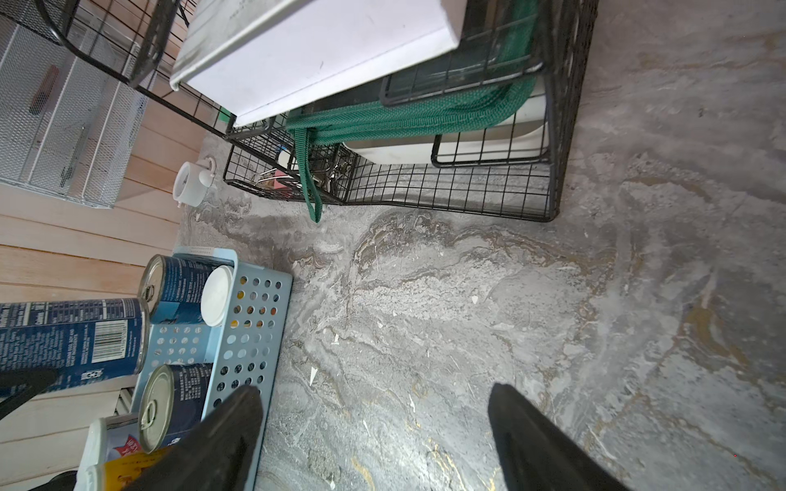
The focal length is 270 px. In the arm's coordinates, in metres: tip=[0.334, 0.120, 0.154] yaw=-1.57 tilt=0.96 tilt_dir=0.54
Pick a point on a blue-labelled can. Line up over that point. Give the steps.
Blue-labelled can: pixel (86, 338)
Going straight down, the gripper lands at: (492, 367)
Error right in the picture: about -0.344 m
Error up in the picture: about 0.014 m
Picture right, in the arm's axes = (cos(yaw), sin(yaw)) = (cos(-1.57), sin(-1.57)) = (0.001, -1.000)
Picture up, in the arm's axes = (-sin(yaw), cos(yaw)) = (1.000, 0.001)
Move = error right * picture right + error up * picture up = -0.344 * (0.001, -1.000) + 0.014 * (1.000, 0.001) = (0.014, 0.344) m
Target = tip + move = (0.334, 0.120) + (0.014, 0.344) = (0.348, 0.464) m
Distance to move = sqrt(0.014^2 + 0.344^2) = 0.344 m
Lined up before the move (within 0.02 m)? 0.344 >= 0.02, so no
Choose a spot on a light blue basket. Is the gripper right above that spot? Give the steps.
Light blue basket: pixel (241, 346)
Going straight down, the gripper lands at: (492, 367)
Error right in the picture: about -0.253 m
Error up in the picture: about 0.008 m
Picture right, in the arm's axes = (cos(yaw), sin(yaw)) = (cos(-1.57), sin(-1.57)) = (0.001, -1.000)
Picture up, in the arm's axes = (-sin(yaw), cos(yaw)) = (1.000, 0.001)
Move = error right * picture right + error up * picture up = -0.253 * (0.001, -1.000) + 0.008 * (1.000, 0.001) = (0.008, 0.253) m
Target = tip + move = (0.334, 0.120) + (0.008, 0.253) = (0.342, 0.373) m
Distance to move = sqrt(0.008^2 + 0.253^2) = 0.253 m
Lined up (within 0.02 m)? 0.253 >= 0.02, so no
